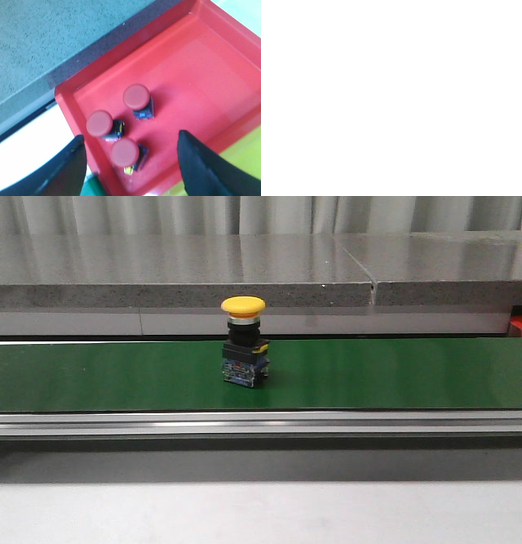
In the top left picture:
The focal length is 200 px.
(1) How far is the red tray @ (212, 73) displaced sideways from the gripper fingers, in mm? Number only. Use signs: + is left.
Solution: -135
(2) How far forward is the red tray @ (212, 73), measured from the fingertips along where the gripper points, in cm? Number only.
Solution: 23.3
